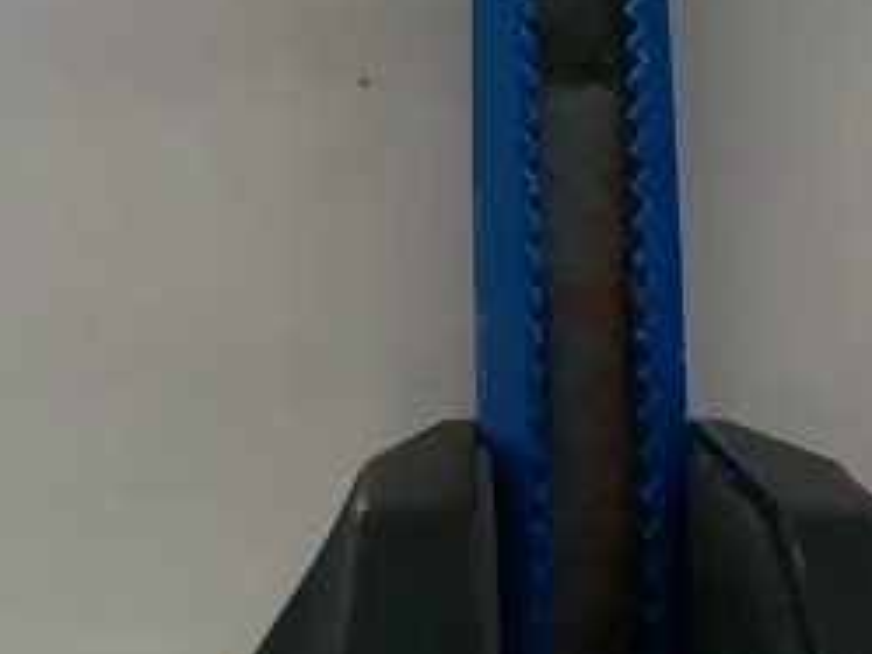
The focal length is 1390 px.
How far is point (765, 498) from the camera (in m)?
0.078
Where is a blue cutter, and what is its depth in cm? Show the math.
Pixel: (576, 232)
Edge pixels: (472, 273), (682, 266)
Apparent size = sqrt((682 - 472)**2 + (273 - 266)**2) = 210 px
Real size ~ 1.4 cm
Distance = focal length * real size / apparent size = 1390 * 1.4 / 210 = 9.3 cm
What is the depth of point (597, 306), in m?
0.094
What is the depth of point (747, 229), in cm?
10.6
